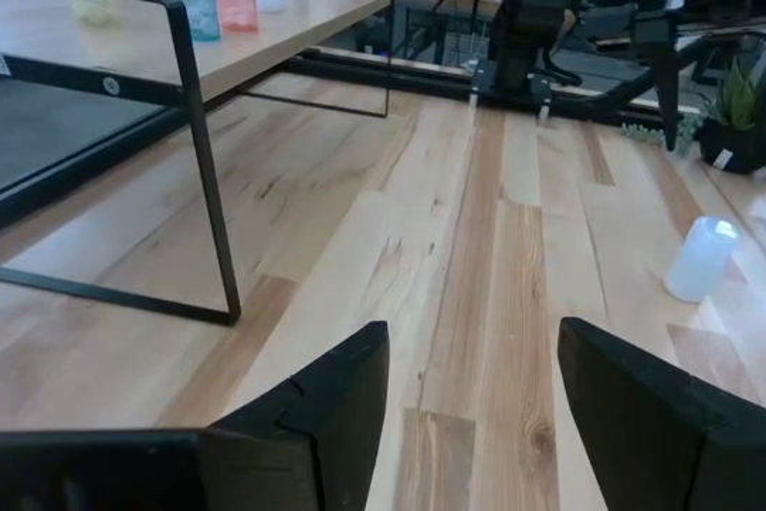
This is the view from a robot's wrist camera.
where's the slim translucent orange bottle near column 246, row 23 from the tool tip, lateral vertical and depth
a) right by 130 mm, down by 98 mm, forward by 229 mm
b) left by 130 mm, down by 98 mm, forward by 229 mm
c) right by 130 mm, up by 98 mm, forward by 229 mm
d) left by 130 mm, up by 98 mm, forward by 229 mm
d) left by 130 mm, up by 98 mm, forward by 229 mm
